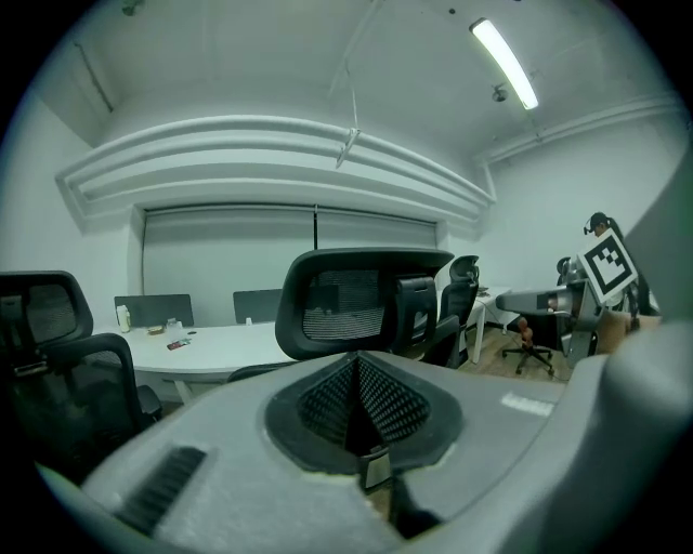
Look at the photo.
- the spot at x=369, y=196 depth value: 1.54 metres
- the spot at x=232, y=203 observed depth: 1.19 metres
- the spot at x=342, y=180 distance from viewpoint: 1.36 metres
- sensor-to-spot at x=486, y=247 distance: 2.21 metres
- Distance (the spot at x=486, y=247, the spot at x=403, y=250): 3.03 metres
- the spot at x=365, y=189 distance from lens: 1.53 metres
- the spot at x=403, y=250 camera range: 0.18 metres
